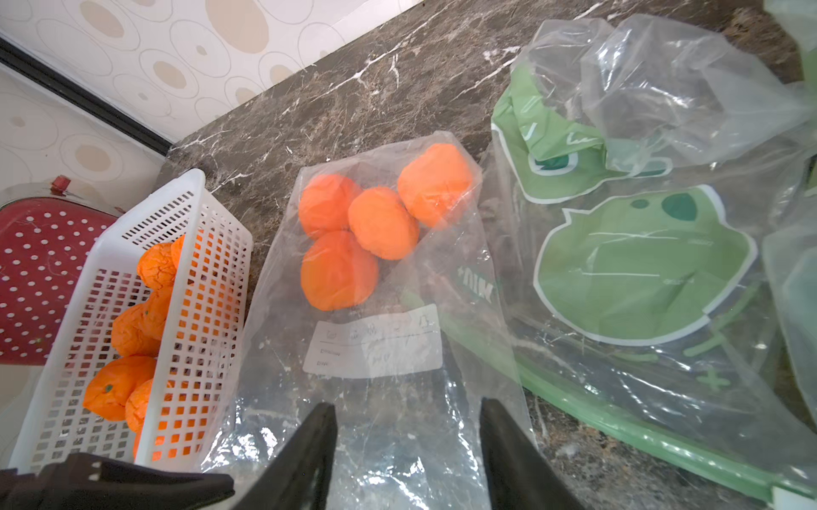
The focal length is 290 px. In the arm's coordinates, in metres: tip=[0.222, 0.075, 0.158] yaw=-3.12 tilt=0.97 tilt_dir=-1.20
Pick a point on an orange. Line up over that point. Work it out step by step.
Orange: at (338, 268)
Spot straight below the gripper: (498, 402)
Offset right in the picture ≈ -0.124 m
Offset up in the picture ≈ 0.106 m
Picture right, in the arm's axes = (cos(yaw), sin(yaw)) = (cos(-3.12), sin(-3.12)) = (-1.000, -0.022)
Picture up, in the arm's axes = (-sin(yaw), cos(yaw)) = (0.022, -1.000)
Move = offset right * picture right + offset up * picture up = -0.124 * (-1.000, -0.022) + 0.106 * (0.022, -1.000) = (0.126, -0.103) m
Target = tip + move = (0.222, 0.075) + (0.126, -0.103) = (0.348, -0.028) m
Length of the move = sqrt(0.126^2 + (-0.103)^2) = 0.163 m
Lined up before the move (within 0.02 m)? 0.163 >= 0.02, so no
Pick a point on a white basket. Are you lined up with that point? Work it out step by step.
White basket: at (217, 314)
Spot straight below the gripper: (498, 402)
Offset right in the picture ≈ -0.299 m
Offset up in the picture ≈ 0.082 m
Picture right, in the arm's axes = (cos(yaw), sin(yaw)) = (cos(-3.12), sin(-3.12)) = (-1.000, -0.022)
Picture up, in the arm's axes = (-sin(yaw), cos(yaw)) = (0.022, -1.000)
Move = offset right * picture right + offset up * picture up = -0.299 * (-1.000, -0.022) + 0.082 * (0.022, -1.000) = (0.301, -0.075) m
Target = tip + move = (0.222, 0.075) + (0.301, -0.075) = (0.523, 0.000) m
Length of the move = sqrt(0.301^2 + (-0.075)^2) = 0.310 m
Lined up (within 0.02 m)? 0.310 >= 0.02, so no
